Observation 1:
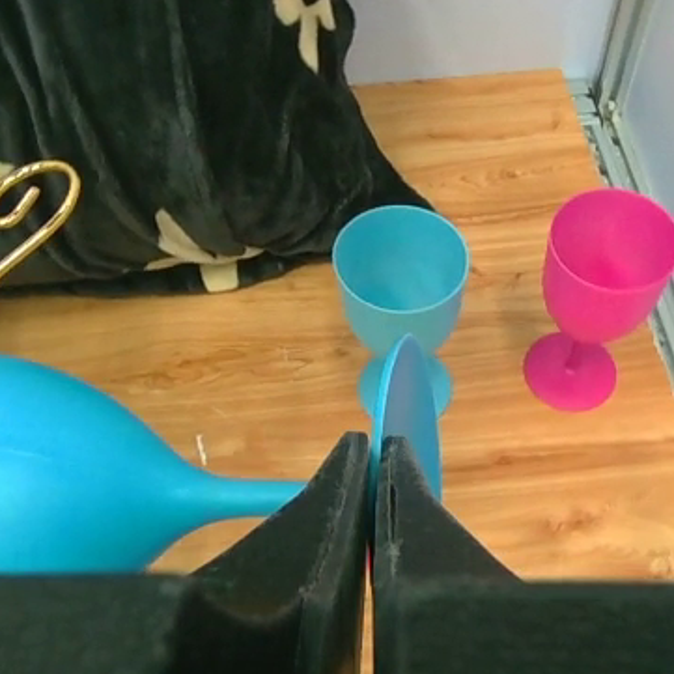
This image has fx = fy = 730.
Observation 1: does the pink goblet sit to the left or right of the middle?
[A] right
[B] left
[A] right
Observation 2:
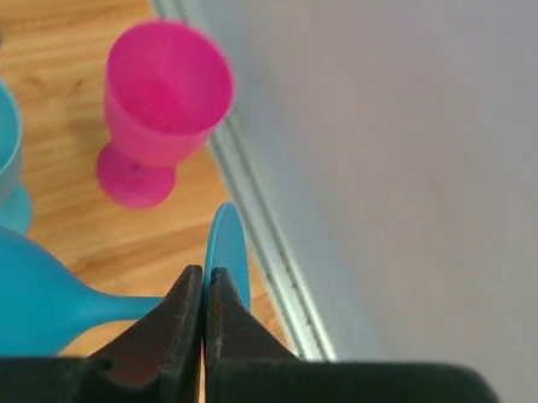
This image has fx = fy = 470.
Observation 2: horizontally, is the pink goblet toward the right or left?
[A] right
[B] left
[B] left
